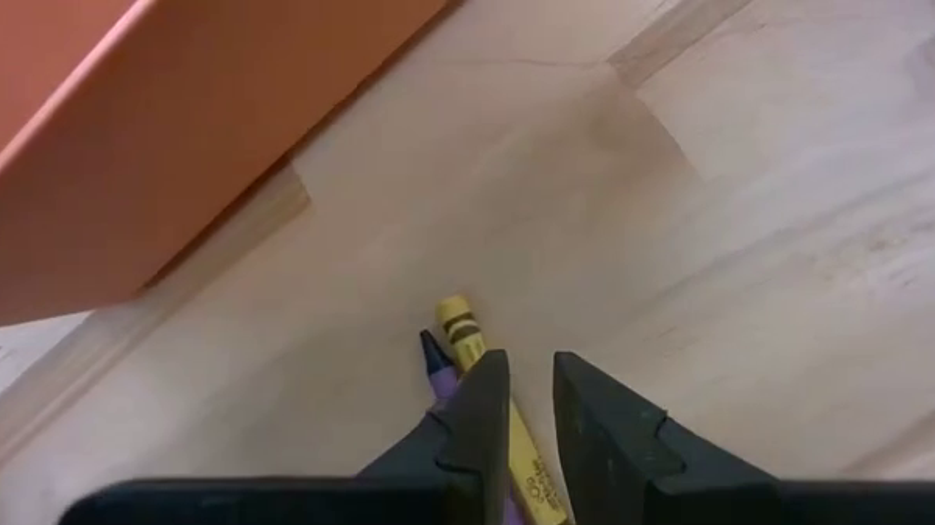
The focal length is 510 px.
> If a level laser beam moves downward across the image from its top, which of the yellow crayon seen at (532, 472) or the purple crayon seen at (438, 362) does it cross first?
the purple crayon
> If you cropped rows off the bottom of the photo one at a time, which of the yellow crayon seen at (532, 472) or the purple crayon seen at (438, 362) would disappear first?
the yellow crayon
